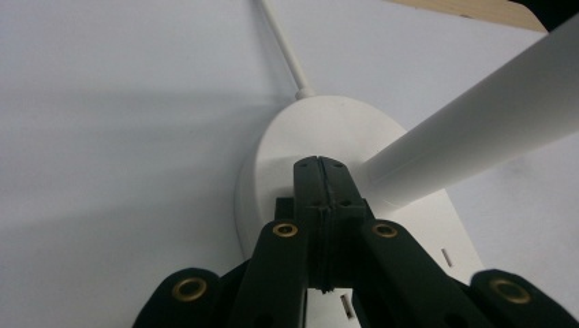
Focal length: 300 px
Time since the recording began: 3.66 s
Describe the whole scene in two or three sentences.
A black gripper with brass-coloured fittings reaches in from the bottom of the view, over a white base with a rounded end. A thick white post rises from the base towards the upper right, and a thin white cord runs out from its back edge. The base sits on a pale surface, with a strip of wood-coloured material at the top right.
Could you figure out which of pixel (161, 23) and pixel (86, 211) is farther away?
pixel (161, 23)
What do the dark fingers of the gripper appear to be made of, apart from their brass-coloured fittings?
They appear to be made of black plastic.
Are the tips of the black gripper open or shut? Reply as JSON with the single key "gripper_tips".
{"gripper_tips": "shut"}
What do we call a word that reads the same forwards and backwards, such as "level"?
A palindrome
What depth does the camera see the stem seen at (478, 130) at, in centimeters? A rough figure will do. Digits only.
8
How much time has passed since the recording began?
3.66 seconds have passed since the recording began.
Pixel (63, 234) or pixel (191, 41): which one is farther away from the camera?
pixel (191, 41)
